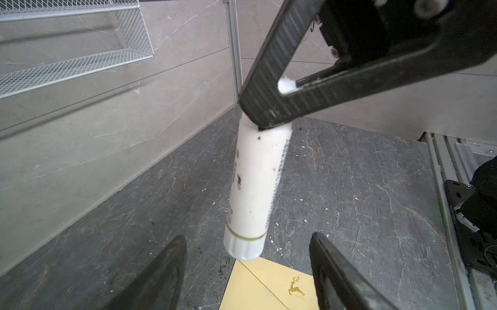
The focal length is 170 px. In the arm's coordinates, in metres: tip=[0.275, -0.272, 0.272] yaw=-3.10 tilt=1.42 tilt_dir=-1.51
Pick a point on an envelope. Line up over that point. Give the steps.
Envelope: pixel (268, 285)
Where the gripper would land: (246, 246)
Offset right in the image ≈ 0.007 m
Offset up in the image ≈ 0.065 m, after correcting for the viewing angle (in raw pixels, the point is below the landing spot)
Image right, in the arm's axes = (cos(yaw), sin(yaw)) = (cos(-3.10), sin(-3.10)) = (-0.999, -0.042)
Image up, in the arm's axes = (-sin(yaw), cos(yaw)) = (0.042, -0.999)
Move = offset right · image right + offset up · image up = 0.007 · (-0.999, -0.042) + 0.065 · (0.042, -0.999) = (-0.004, -0.065) m
Target = tip + move = (0.275, -0.272) + (-0.004, -0.065) = (0.271, -0.337) m
Length of the move = √((-0.004)² + (-0.065)²) = 0.065 m
Lined up already (within 0.02 m)? 0.065 ≥ 0.02, so no
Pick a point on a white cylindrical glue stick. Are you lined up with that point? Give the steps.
White cylindrical glue stick: pixel (261, 146)
Where the gripper would land: (246, 246)
Offset right in the image ≈ 0.013 m
Offset up in the image ≈ 0.013 m
Image right, in the arm's axes = (cos(yaw), sin(yaw)) = (cos(-3.10), sin(-3.10)) = (-0.999, -0.042)
Image up, in the arm's axes = (-sin(yaw), cos(yaw)) = (0.042, -0.999)
Move = offset right · image right + offset up · image up = 0.013 · (-0.999, -0.042) + 0.013 · (0.042, -0.999) = (-0.012, -0.014) m
Target = tip + move = (0.275, -0.272) + (-0.012, -0.014) = (0.263, -0.286) m
Length of the move = √((-0.012)² + (-0.014)²) = 0.018 m
Lined up (within 0.02 m)? 0.018 < 0.02, so yes
